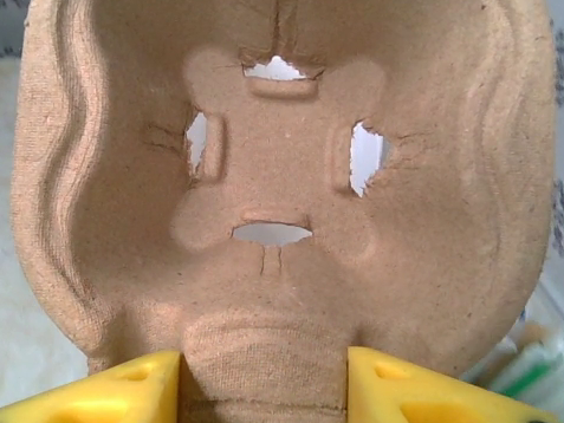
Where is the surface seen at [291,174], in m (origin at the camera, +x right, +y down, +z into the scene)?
(0.002, -0.010, 0.127)

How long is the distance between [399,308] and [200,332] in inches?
1.67

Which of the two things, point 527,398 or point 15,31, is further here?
point 15,31

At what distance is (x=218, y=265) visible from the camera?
111 millimetres

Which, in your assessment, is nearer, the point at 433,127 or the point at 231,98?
the point at 433,127

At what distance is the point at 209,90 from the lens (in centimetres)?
12.5

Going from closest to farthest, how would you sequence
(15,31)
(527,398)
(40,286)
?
(40,286), (527,398), (15,31)

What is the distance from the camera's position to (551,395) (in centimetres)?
29.8

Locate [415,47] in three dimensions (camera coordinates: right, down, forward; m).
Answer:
(0.031, -0.039, 0.110)

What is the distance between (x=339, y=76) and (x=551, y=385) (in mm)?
269

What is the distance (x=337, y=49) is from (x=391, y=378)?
0.270ft

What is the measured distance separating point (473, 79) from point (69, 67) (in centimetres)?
8.0

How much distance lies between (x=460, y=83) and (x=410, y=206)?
2.9cm

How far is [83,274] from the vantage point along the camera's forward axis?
9.0 cm

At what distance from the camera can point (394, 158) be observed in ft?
0.374

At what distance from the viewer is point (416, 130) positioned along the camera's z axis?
108 millimetres

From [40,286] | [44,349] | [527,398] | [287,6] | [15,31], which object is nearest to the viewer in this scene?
[40,286]

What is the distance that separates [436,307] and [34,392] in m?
0.403

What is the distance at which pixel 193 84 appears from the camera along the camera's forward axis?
124 mm

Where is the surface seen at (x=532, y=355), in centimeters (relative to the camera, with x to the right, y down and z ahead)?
(15.2, 8.7, 29.1)

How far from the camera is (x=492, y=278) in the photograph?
8.9 centimetres

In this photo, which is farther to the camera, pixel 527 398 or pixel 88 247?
pixel 527 398

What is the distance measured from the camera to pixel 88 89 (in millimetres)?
91
